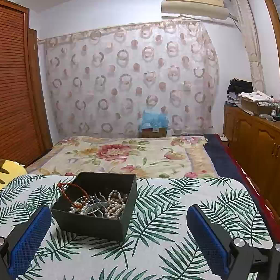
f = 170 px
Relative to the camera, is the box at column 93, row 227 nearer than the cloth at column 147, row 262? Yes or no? No.
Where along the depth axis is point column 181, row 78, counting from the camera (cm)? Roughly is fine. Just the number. 199
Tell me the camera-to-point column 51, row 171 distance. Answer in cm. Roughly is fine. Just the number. 96
